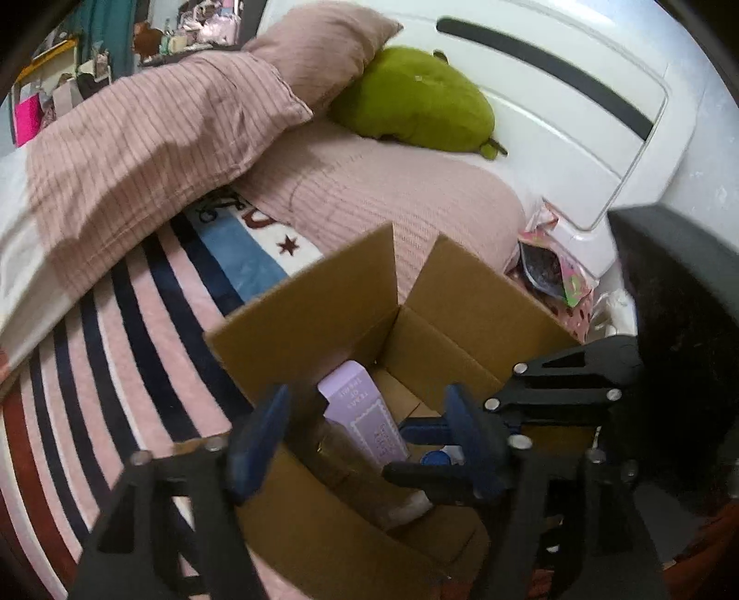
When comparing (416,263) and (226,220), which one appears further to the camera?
(226,220)

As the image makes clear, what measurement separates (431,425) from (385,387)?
0.536ft

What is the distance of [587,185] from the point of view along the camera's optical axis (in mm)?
404

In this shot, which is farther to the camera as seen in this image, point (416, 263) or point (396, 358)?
point (416, 263)

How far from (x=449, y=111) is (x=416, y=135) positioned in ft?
0.27

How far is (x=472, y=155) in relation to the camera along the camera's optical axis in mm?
463

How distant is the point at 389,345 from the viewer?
26.4cm

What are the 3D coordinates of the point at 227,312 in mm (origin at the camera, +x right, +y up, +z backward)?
(-171, 0, -314)

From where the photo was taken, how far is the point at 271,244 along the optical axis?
0.39 meters

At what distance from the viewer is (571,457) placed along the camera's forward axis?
2.43 inches

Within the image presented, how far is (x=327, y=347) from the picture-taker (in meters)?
0.18

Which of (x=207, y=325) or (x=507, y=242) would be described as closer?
(x=207, y=325)

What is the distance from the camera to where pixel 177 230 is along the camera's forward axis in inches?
14.83

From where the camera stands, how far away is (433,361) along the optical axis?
23.3cm

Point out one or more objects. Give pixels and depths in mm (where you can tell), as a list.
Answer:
- striped blanket [116,351]
- pink ribbed duvet [153,139]
- green plush cushion [416,102]: 395 mm
- open cardboard box [319,300]: 160 mm
- blue cap [437,458]: 237 mm
- lilac carton [365,418]: 201 mm

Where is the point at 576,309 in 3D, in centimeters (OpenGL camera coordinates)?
(37.8, 0.6, -41.3)

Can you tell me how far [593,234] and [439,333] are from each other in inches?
20.22

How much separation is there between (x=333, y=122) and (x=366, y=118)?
0.10 m
